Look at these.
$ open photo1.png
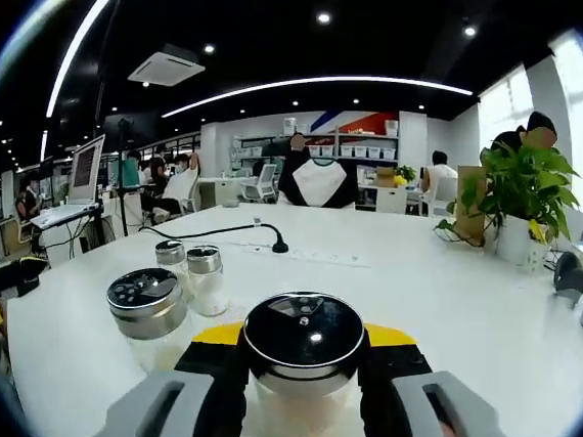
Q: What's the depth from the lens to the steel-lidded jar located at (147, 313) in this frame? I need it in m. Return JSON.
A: {"answer_m": 0.089}
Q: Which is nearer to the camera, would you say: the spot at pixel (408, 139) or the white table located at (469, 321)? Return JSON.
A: {"answer": "white table located at (469, 321)"}
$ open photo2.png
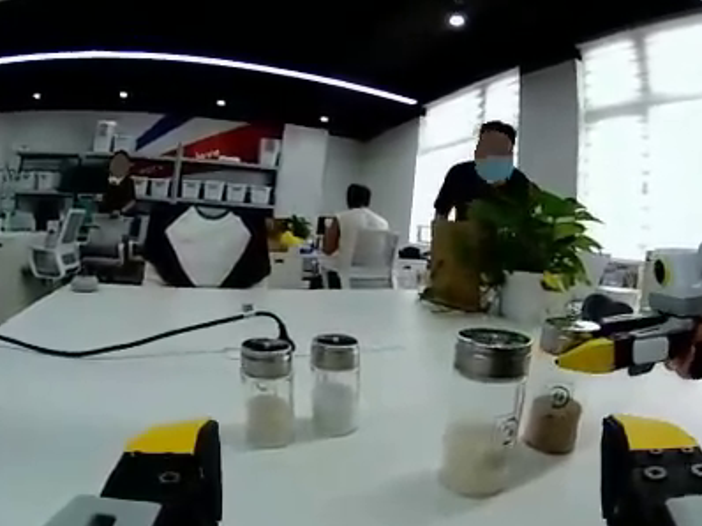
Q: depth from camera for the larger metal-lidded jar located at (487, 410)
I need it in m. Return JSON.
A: {"answer_m": 0.218}
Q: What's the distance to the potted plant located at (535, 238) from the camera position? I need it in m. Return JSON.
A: {"answer_m": 0.828}
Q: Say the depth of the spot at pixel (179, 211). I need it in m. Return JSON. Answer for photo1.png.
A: {"answer_m": 2.205}
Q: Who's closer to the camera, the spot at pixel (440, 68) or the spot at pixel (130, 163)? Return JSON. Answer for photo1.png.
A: {"answer": "spot at pixel (130, 163)"}
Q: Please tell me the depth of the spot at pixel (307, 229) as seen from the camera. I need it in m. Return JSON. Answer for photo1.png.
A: {"answer_m": 0.668}
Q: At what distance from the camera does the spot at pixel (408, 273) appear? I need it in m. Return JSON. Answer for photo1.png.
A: {"answer_m": 0.366}
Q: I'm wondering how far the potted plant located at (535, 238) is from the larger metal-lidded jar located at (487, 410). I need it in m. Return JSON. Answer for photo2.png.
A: {"answer_m": 0.726}
